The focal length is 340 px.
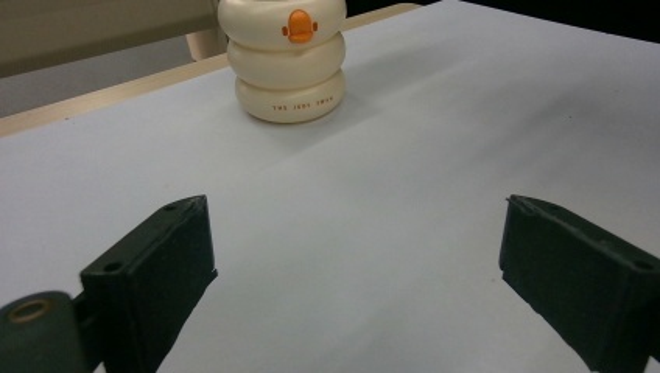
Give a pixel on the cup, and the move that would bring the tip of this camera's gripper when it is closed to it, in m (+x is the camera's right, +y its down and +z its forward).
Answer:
[290,70], offset (-0.041, -0.099, 0.151)

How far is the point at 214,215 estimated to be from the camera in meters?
0.229

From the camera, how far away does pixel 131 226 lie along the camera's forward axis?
0.223 meters

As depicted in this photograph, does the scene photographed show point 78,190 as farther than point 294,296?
Yes

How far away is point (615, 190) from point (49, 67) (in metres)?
1.873

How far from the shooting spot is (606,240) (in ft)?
0.225

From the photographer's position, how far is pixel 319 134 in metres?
0.295

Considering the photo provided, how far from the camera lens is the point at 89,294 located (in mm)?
61

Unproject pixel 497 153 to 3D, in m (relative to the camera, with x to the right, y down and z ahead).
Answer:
(0.134, -0.027, 0.271)

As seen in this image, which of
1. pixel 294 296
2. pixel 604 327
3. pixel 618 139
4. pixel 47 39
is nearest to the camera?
pixel 604 327

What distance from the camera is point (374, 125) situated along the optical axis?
304mm

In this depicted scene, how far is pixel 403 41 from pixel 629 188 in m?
0.309

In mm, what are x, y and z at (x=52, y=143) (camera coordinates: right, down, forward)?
(-242, -38, 291)

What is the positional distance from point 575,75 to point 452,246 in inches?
11.61

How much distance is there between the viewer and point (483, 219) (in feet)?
0.724

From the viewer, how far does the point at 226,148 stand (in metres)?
0.283

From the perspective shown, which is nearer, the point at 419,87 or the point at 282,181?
the point at 282,181

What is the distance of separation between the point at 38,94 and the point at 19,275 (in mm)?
1710
